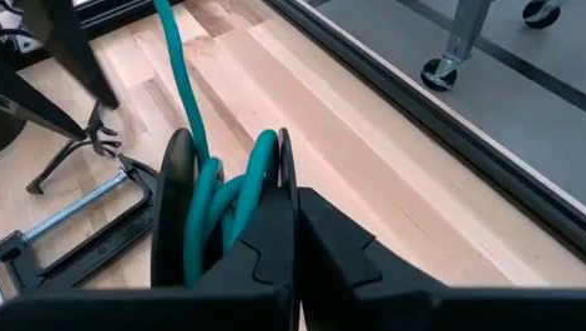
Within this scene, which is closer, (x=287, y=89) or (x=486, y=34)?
(x=287, y=89)

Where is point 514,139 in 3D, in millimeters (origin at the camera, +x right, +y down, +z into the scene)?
(715, -88, 1380)

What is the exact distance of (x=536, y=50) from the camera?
1.628 meters

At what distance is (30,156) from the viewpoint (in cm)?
41.7

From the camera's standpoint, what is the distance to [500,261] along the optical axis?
1.067ft

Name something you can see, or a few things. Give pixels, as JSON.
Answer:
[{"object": "cord", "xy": [203, 201]}]

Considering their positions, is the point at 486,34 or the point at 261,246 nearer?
the point at 261,246

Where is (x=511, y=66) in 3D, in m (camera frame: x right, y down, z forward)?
(0.822, -0.375, 1.584)

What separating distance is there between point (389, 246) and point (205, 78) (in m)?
0.287

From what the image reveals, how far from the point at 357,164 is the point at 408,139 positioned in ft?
0.190

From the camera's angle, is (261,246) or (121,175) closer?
(261,246)

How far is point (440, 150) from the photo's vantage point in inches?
15.36

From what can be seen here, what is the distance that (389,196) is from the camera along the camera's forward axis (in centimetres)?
36.4

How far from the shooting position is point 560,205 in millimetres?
331

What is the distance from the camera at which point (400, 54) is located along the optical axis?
168.1 cm

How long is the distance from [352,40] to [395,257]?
0.445m

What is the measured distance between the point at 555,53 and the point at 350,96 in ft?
5.074

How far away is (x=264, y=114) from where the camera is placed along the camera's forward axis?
0.432 m
